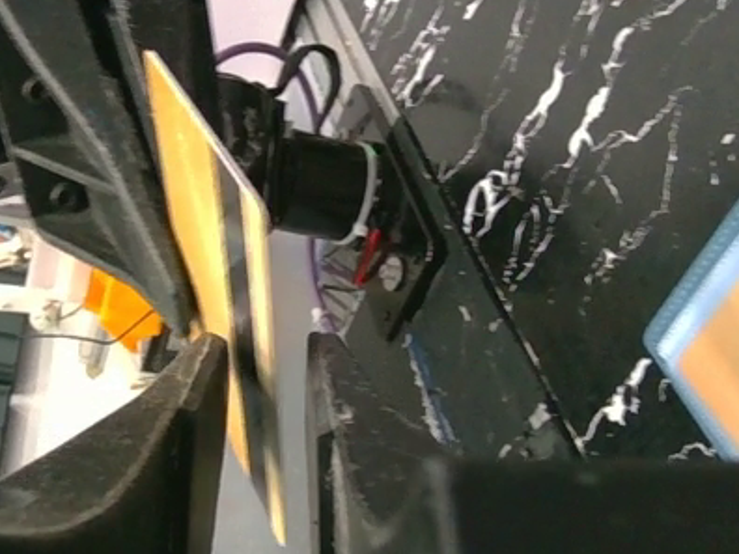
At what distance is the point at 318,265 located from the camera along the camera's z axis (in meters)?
0.570

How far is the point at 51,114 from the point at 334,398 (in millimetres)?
136

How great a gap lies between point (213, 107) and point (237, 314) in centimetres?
10.7

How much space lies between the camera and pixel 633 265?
28.8 cm

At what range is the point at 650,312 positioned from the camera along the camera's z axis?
0.277 m

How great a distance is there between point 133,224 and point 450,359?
0.811 ft

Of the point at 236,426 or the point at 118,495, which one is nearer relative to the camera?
the point at 118,495

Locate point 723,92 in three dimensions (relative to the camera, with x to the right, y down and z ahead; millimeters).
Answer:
(112, -59, 264)

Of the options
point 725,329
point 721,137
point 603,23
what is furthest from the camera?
point 603,23

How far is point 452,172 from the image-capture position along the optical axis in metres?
0.423

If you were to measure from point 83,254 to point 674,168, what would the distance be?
193 mm

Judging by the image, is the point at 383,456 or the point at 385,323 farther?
the point at 385,323

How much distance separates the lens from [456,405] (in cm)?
38.4

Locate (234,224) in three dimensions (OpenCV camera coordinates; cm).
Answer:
(-2.0, -0.8, 11.8)

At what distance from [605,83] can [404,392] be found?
0.613 feet

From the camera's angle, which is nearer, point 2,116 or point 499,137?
point 2,116

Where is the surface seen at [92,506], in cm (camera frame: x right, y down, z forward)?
(-2.3, 1.9, 6.5)

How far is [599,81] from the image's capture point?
1.059 ft

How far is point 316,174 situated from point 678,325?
25.5cm

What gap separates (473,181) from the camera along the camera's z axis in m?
0.399

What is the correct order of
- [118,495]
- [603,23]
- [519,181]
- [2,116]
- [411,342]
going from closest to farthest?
[118,495] → [2,116] → [603,23] → [519,181] → [411,342]

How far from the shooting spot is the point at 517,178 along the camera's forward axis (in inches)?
14.37

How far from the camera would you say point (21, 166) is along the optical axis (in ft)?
0.677
